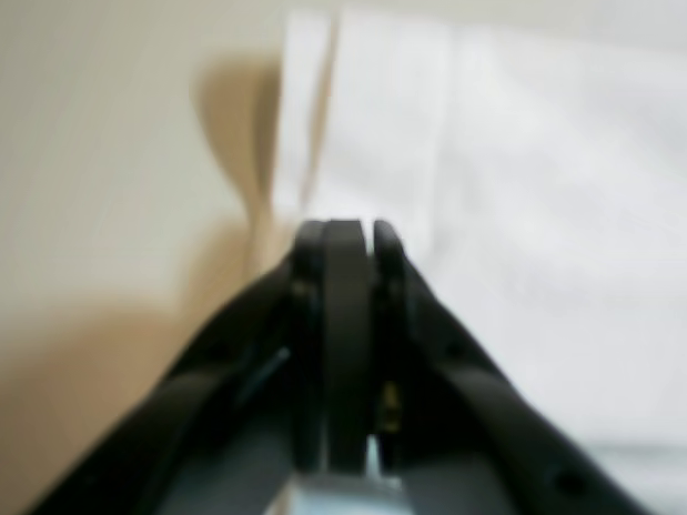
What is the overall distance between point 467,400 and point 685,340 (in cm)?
11.5

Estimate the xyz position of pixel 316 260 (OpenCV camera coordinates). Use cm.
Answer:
(-0.5, 0.1, 11.0)

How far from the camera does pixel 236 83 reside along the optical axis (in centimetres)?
18.8

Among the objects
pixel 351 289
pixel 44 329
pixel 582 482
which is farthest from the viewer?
pixel 44 329

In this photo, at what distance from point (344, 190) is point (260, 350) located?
0.275 feet

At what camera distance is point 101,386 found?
0.150 meters

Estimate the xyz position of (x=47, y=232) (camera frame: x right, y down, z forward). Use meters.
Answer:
(-0.082, -0.007, 0.167)

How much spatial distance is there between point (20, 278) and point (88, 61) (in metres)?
0.073

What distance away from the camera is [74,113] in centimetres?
18.3

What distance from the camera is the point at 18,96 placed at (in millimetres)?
185

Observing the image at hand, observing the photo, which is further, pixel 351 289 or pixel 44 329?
pixel 44 329

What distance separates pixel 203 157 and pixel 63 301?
0.056m

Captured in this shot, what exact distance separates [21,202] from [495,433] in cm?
15.3

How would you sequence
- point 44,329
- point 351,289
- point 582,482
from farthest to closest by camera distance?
point 44,329 > point 351,289 > point 582,482

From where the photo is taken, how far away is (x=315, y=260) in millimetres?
110

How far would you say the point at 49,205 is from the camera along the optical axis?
0.170 meters

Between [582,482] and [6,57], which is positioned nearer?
[582,482]

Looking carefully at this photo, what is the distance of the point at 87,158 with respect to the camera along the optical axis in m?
0.177

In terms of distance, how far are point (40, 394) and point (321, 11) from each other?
0.143 m

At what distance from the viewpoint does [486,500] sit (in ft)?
0.221

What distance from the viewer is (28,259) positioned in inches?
6.44

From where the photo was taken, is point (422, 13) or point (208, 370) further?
point (422, 13)

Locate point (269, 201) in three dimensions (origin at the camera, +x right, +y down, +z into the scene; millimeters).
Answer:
(-21, -15, 168)
